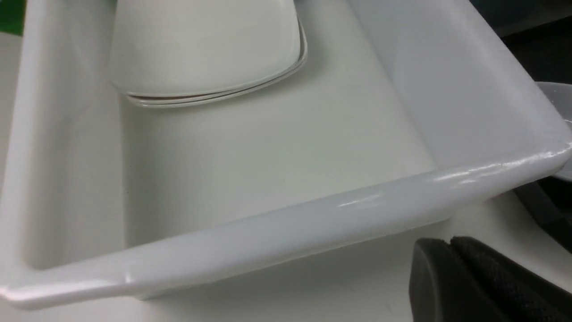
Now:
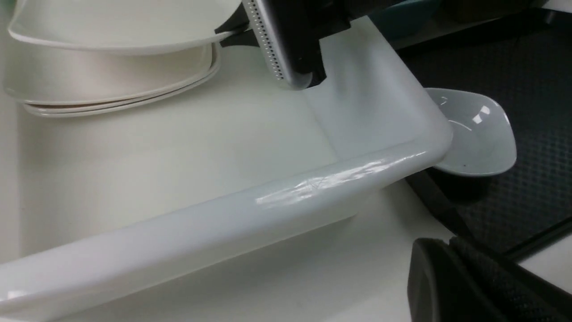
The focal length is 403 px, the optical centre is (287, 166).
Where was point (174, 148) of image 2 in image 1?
[261, 140]
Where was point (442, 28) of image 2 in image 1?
[556, 12]
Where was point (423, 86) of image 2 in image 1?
[532, 78]
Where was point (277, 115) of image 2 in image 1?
[364, 108]
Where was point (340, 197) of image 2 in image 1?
[436, 207]
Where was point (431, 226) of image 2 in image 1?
[532, 238]
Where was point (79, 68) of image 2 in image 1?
[176, 60]
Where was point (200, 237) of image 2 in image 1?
[289, 241]
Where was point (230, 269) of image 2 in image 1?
[312, 265]
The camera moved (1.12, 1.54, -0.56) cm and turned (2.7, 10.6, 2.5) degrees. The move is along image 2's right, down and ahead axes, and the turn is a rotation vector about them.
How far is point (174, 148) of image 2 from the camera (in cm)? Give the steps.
Same point in image 1: (261, 140)
Lens distortion: small
With the camera's turn undone = (261, 140) rotated by (-2.7, -10.6, -2.5) degrees = (184, 161)
Disparity in y = 161 - 148 = 13 px
Pixels from centre = 161 - 166 = -5 px
Depth = (focal length × move down - pixels from centre × move ahead) / disparity = (403 × 1.54 - (-5) × (-0.56)) / 13 = (620.62 - 2.8) / 13 = 617.82 / 13 = 47.5 cm
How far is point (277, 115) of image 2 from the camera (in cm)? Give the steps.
Same point in image 1: (364, 108)
Lens distortion: small
With the camera's turn undone = (364, 108) rotated by (-2.7, -10.6, -2.5) degrees = (286, 127)
Disparity in y = 127 - 115 = 12 px
Pixels from centre = 127 - 166 = -39 px
Depth = (focal length × move down - pixels from centre × move ahead) / disparity = (403 × 1.54 - (-39) × (-0.56)) / 12 = (620.62 - 21.84) / 12 = 598.78 / 12 = 49.9 cm
